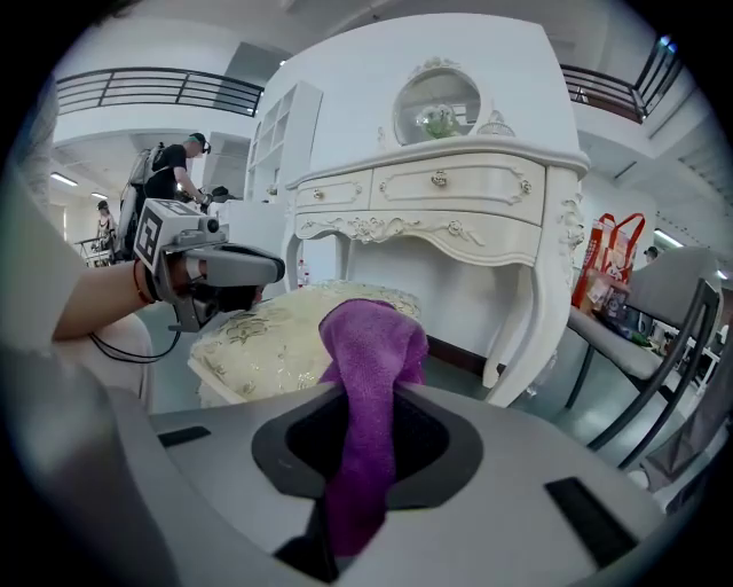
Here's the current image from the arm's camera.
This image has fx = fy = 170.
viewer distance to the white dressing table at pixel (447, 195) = 30.1 centimeters
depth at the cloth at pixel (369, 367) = 9.4 centimeters
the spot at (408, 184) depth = 36.0 centimeters
